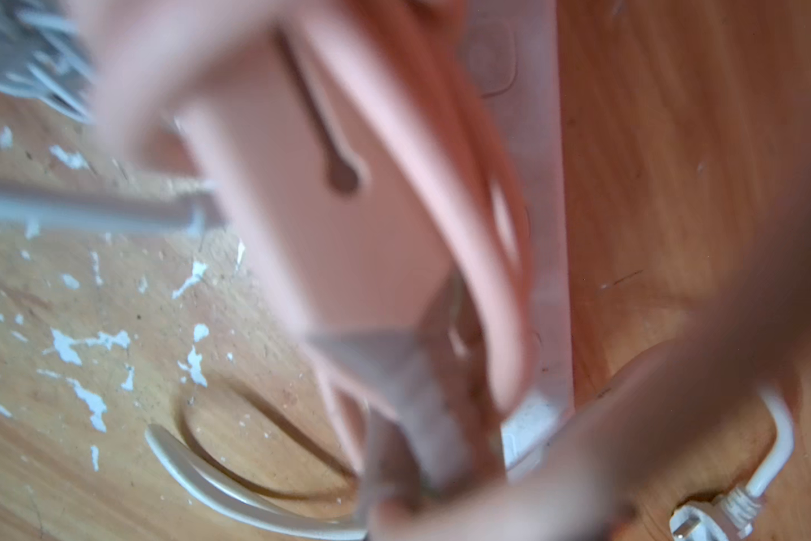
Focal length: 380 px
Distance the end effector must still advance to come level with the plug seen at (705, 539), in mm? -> 60 mm.
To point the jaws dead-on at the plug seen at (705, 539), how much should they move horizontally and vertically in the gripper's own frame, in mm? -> 134 mm to the right / 113 mm down.
